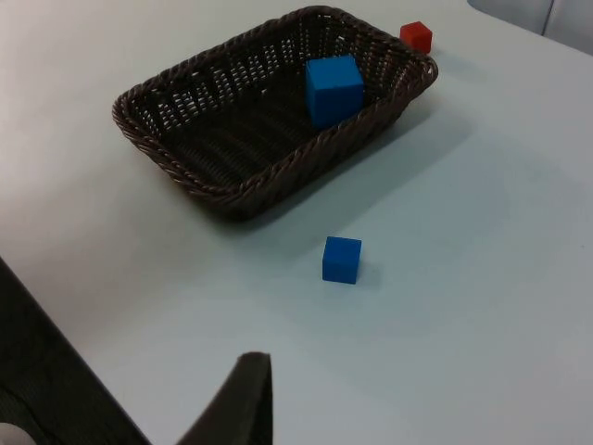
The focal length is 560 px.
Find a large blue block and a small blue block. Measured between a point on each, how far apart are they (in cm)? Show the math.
Large blue block: pixel (334, 88), depth ≈ 55.2 cm
Small blue block: pixel (342, 260), depth ≈ 45.9 cm
Difference in the image plane ≈ 16.5 cm
Depth difference = 55.2 - 45.9 = 9.3 cm
Straight-line distance = √(difference in the image plane² + depth difference²) = √(16.5² + 9.3²) = 18.9 cm
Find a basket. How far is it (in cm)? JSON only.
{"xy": [279, 171], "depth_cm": 48.0}
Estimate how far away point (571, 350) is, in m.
0.43
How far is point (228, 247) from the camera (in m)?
0.51
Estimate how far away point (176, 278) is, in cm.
48.2
